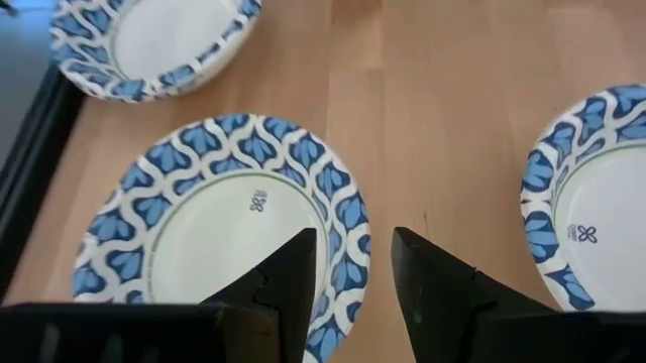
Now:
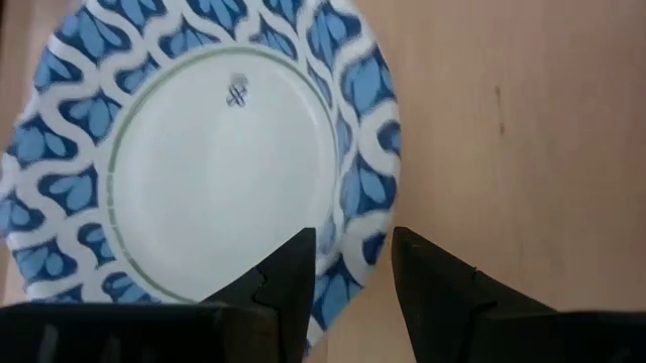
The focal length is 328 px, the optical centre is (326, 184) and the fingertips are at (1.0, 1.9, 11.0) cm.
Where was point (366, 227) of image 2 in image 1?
[349, 298]
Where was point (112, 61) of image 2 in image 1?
[175, 173]
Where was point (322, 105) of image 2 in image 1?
[318, 216]
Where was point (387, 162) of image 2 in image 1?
[362, 259]
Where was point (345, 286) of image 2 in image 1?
[335, 336]
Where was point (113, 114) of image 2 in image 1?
[164, 209]
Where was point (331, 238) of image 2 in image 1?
[325, 306]
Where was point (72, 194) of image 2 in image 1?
[125, 266]
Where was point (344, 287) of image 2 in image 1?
[335, 336]
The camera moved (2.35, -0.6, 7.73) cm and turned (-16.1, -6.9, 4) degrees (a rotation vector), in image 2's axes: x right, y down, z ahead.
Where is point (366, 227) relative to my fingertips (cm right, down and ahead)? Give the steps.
In image 1: (349, 298)
Lens distortion: small
Corrected for the turn = (349, 298) rotated by (16.1, 6.9, -4) degrees = (392, 199)
Parallax in y = 199 − 227 = -28 px
Pixels from centre = 199 − 184 = 15 px
Depth = (focal length × move down − pixels from centre × move ahead) ÷ parallax = (328 × (-0.6) − 15 × 7.73) ÷ (-28) = (-196.8 − 115.95) ÷ (-28) = -312.75 ÷ (-28) = 11.2 cm
Right of the camera = (x − centre x) × depth ÷ focal length = (366 − 326) × 11.2 ÷ 328 = 1.4 cm
Down from the camera = (y − centre y) × depth ÷ focal length = (227 − 184) × 11.2 ÷ 328 = 1.5 cm
From the fingertips = (right, down, depth) − fingertips = (1.4, 1.5, 11.2) − (1.0, 1.9, 11.0) = (0.4, -0.4, 0.2) cm
Between the fingers? yes
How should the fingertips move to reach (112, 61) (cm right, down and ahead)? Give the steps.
In image 1: (175, 173)
Lens distortion: small
Corrected for the turn = (175, 173) rotated by (16.1, 6.9, -4) degrees = (212, 90)
Parallax in x = 212 − 112 = 100 px
Pixels from centre = 212 − 326 = -114 px
Depth = (focal length × move right − pixels from centre × move ahead) ÷ parallax = (328 × 2.35 − (-114) × 7.73) ÷ 100 = (770.8 − (-881.22)) ÷ 100 = 1652.02 ÷ 100 = 16.5 cm
Right of the camera ≈ -10.9 cm
Down from the camera ≈ -6.3 cm
From the fingertips = (right, down, depth) − fingertips = (-10.9, -6.3, 16.5) − (1.0, 1.9, 11.0) = (-11.9, -8.2, 5.5) cm
Between the fingers? no
